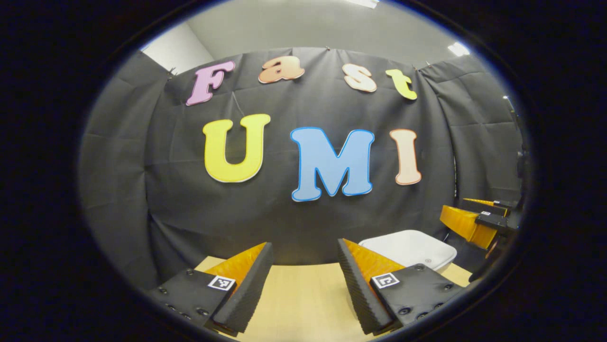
the bin at pixel x=410, y=247-the spot at x=411, y=105 closer to camera: the bin at pixel x=410, y=247
camera range to the spot at x=299, y=99: 617 millimeters
true distance the spot at x=231, y=169 to the bin at pixel x=410, y=247: 737 millimeters
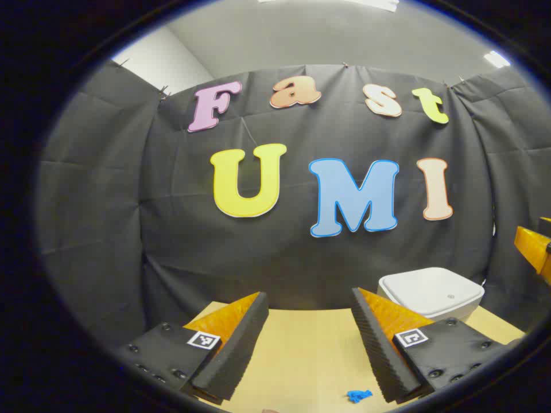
the spot at x=304, y=148-the wooden table at pixel x=307, y=350 closer to camera: the wooden table at pixel x=307, y=350
camera range to the spot at x=214, y=197: 613 millimeters
true distance the spot at x=214, y=197 to the wooden table at pixel x=307, y=350: 609 millimeters
